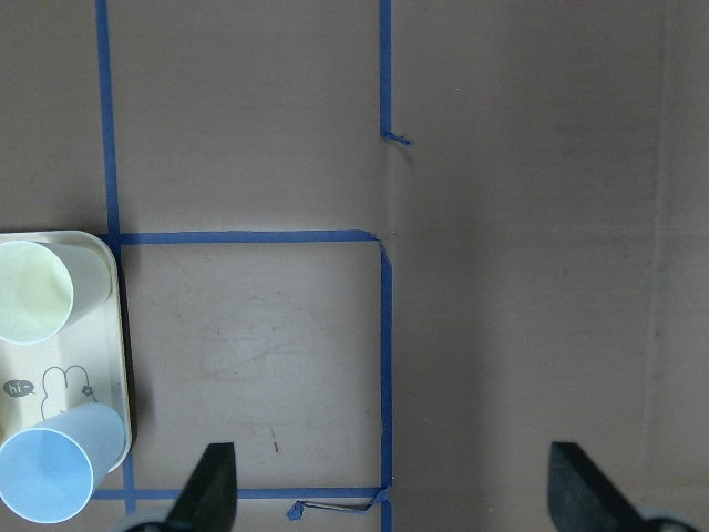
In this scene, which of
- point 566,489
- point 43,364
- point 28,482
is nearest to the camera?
point 566,489

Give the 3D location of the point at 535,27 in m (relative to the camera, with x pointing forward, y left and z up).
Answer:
(0.433, -0.150, 0.203)

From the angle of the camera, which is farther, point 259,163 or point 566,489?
point 259,163

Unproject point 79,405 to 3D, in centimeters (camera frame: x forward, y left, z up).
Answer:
(47.1, 25.5, -12.6)

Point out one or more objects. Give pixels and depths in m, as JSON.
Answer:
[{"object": "green cup", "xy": [32, 290], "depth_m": 0.458}, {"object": "blue cup", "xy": [43, 488], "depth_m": 0.425}]

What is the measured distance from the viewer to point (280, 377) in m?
0.467

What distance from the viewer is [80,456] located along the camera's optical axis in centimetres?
46.6

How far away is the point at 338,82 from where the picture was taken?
43.7cm

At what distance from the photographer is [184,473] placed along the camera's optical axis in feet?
1.572

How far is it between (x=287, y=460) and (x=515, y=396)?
0.218m

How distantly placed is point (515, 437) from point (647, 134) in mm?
292

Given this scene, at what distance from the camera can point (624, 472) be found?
477mm

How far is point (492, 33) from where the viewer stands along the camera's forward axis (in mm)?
433

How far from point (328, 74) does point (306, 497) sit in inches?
15.00

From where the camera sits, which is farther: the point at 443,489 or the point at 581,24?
the point at 443,489

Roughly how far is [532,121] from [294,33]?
216mm

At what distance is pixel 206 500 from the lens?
117 mm

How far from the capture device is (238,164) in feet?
1.462
